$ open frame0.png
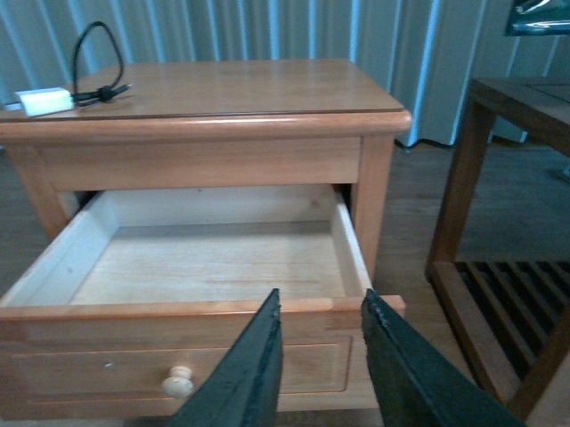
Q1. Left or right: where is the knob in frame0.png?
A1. left

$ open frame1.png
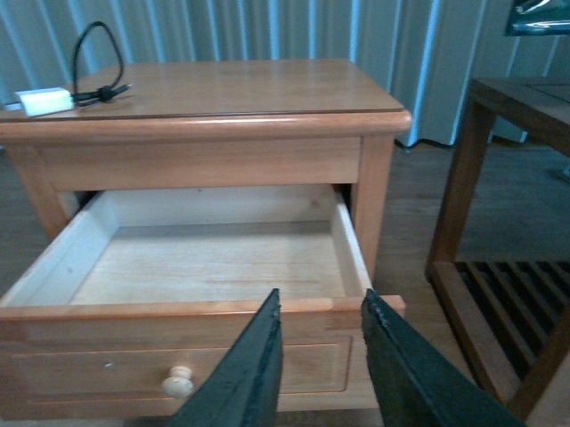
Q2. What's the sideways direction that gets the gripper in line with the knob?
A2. left

